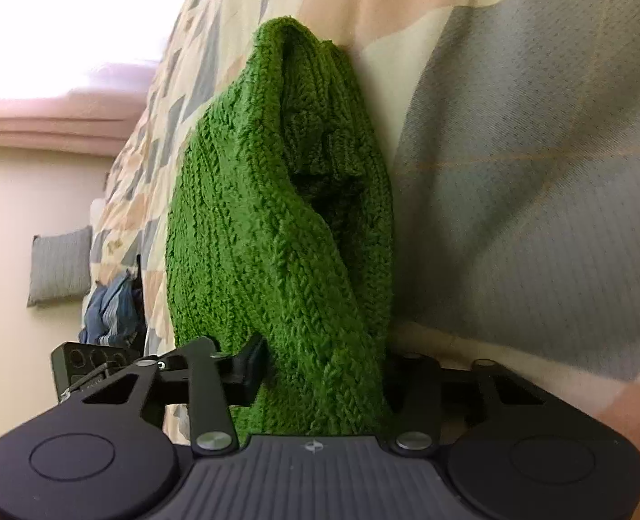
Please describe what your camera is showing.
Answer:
A green knitted item lies on patterned bedding in front of my black gripper, with a grey cushion, some blue fabric and a dark boxy object off to the left.
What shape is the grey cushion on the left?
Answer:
The cushion is roughly square.
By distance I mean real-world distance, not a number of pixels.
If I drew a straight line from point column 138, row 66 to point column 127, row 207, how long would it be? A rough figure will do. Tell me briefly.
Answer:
I get 110 cm.
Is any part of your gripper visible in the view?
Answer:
Yes, parts of my gripper are visible along the bottom of the view.
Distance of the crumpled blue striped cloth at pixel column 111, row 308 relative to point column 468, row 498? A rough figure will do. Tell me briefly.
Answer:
Around 98 cm.
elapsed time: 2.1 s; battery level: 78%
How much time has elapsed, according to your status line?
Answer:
2.1 seconds
